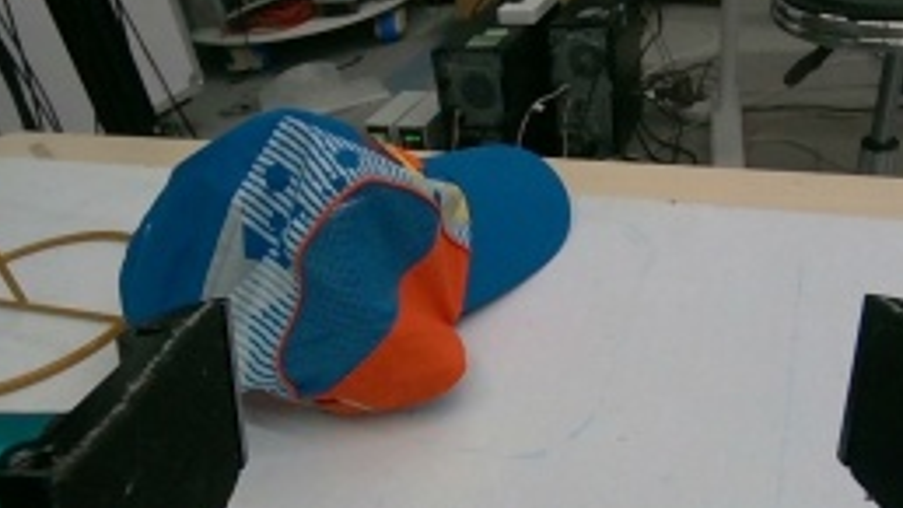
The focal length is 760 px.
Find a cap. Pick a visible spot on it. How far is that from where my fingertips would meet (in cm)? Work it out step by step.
Where the fingertips would meet: at (522, 365), depth ≈ 11.2 cm
Cap: at (355, 243), depth ≈ 30.3 cm
Forward = object depth - fingertip depth = 30.3 - 11.2 = 19.1 cm
Right of the fingertips ≈ -5.1 cm
Down from the fingertips ≈ -3.4 cm
Total distance = √(forward² + right² + down²) = √(19.1² + (-5.1)² + (-3.4)²) = 20.1 cm
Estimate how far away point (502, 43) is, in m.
1.599
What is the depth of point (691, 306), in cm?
35.5
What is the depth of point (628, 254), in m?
0.397
